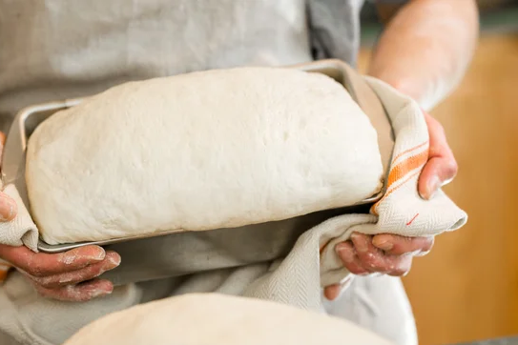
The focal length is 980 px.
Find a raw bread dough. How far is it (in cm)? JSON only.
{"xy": [200, 153], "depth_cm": 74.1}
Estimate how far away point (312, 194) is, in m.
0.743
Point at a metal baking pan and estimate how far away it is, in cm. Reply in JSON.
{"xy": [50, 109], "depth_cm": 83.0}
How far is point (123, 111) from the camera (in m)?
0.769
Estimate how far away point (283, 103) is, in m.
0.759
